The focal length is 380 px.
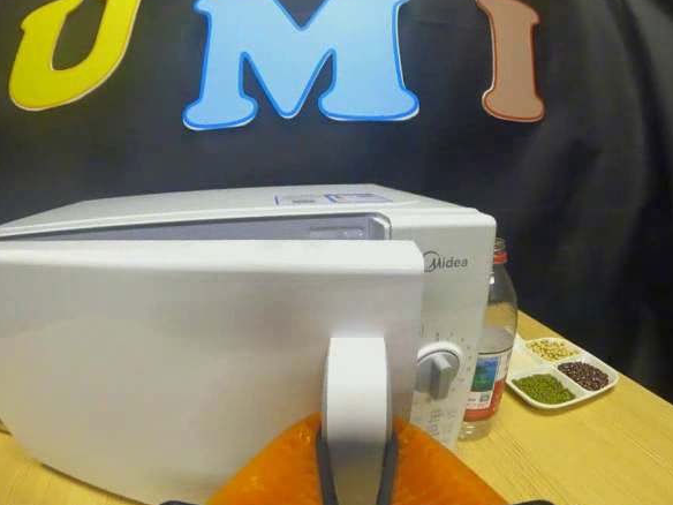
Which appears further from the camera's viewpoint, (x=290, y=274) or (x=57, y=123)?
(x=57, y=123)

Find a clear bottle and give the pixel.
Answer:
(493,337)

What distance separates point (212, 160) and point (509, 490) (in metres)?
0.56

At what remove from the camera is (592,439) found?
262mm

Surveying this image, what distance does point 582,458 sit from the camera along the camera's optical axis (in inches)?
9.50

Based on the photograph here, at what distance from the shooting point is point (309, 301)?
0.13m

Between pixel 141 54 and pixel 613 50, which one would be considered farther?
pixel 613 50

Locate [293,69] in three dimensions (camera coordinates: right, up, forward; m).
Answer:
(-0.065, 0.301, 0.482)

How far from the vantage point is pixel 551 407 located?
0.31 m

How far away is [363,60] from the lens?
48.9 centimetres

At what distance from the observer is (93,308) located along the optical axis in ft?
0.44

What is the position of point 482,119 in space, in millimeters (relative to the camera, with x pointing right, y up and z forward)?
(231, 249, 542)

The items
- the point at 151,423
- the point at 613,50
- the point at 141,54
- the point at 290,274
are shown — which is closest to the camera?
the point at 290,274

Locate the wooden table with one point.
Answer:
(648, 484)

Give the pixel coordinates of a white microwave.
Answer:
(256,220)

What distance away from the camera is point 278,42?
1.543 ft

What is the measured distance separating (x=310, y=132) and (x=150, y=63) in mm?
287

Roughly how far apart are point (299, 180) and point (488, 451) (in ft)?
1.47

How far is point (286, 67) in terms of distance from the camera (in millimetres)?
480

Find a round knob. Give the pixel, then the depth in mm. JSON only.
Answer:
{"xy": [437, 368], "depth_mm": 225}

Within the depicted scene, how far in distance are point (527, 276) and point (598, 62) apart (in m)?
0.53
